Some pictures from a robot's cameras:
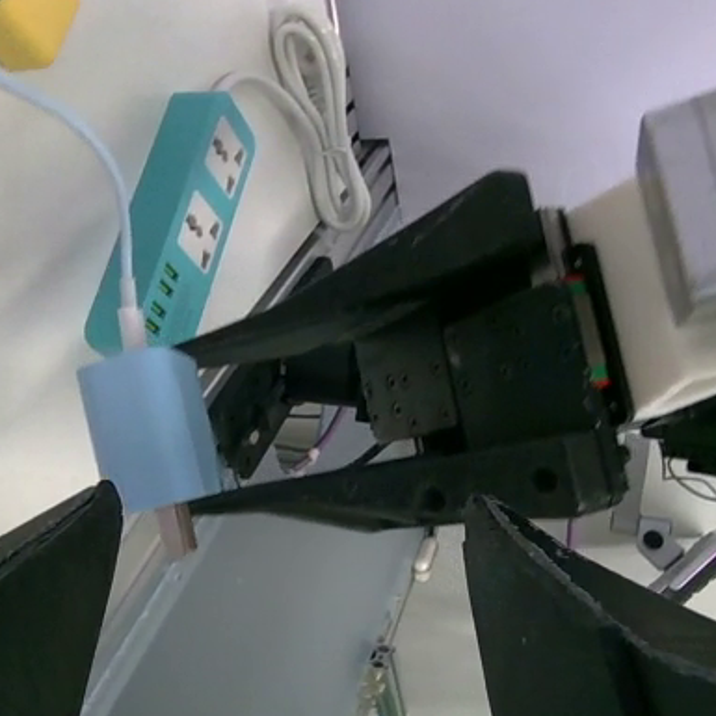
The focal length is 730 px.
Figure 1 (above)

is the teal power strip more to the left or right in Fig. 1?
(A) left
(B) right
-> (A) left
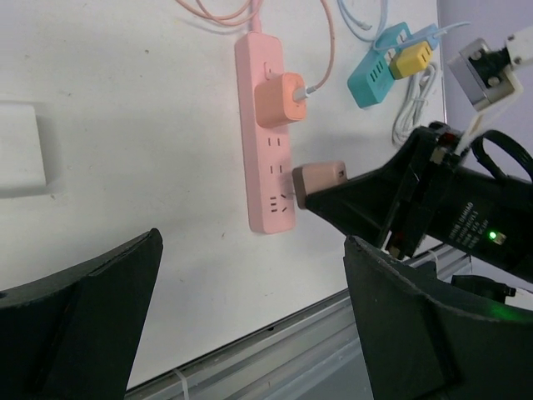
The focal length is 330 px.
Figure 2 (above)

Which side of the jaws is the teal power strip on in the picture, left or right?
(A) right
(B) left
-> (A) right
